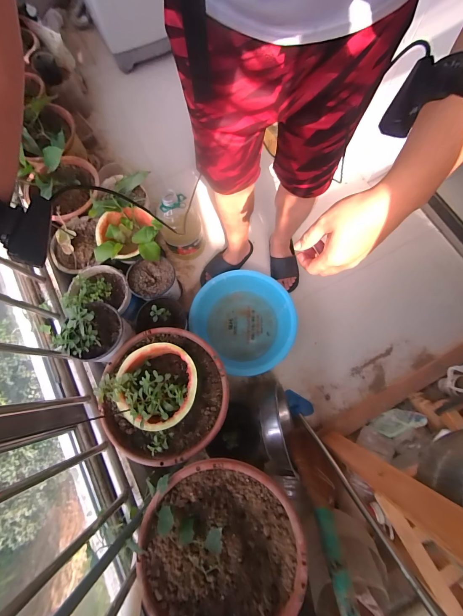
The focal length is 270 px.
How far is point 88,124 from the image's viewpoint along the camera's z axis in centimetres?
126.1

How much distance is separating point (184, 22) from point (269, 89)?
0.161 metres

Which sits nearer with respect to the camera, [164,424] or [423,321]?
[164,424]

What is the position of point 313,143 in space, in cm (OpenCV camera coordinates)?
(16.0, -32.1, 51.9)

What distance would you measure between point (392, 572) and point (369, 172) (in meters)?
1.362

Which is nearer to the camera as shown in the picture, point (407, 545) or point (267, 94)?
point (267, 94)

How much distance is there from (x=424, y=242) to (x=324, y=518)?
41.22 inches

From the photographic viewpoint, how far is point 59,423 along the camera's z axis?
2.273 ft

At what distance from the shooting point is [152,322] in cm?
85.3

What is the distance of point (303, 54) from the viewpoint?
388mm

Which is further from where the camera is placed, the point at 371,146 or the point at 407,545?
the point at 371,146

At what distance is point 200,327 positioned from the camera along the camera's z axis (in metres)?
0.953

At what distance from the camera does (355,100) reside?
1.417 feet

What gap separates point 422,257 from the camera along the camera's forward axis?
3.497 feet

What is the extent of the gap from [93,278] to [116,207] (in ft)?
0.835

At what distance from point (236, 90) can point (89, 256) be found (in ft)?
2.469

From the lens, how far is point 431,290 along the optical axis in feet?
3.416

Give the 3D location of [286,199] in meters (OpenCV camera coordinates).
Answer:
(0.159, -0.315, 0.770)

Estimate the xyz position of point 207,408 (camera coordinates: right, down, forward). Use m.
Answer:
(-0.063, 0.267, 0.705)

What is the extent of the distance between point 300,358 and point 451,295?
643 mm

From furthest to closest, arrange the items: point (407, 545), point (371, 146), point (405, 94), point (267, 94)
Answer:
point (371, 146) > point (407, 545) > point (267, 94) > point (405, 94)

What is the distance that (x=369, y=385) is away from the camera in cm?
94.7

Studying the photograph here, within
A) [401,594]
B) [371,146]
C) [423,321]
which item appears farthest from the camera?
[371,146]
